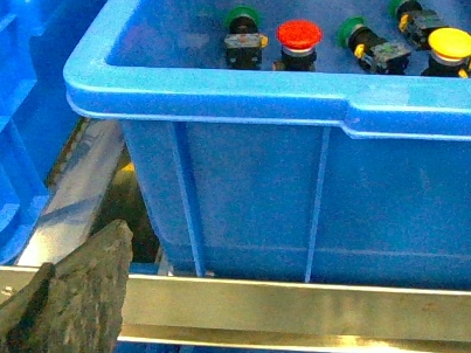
If the photo were flipped upside down, which of the metal rail seen at (203, 311) or the yellow button seen at (451, 42) would end up nearer the top edge?
Answer: the metal rail
After rotating the image a quarter turn to the left, would the yellow button seen at (451, 42) sit above or below the red button seen at (297, 35)?
Answer: above
Sliding the yellow button seen at (451, 42) toward the red button seen at (297, 35)? Push it left or right, as the camera sees it?
Answer: left
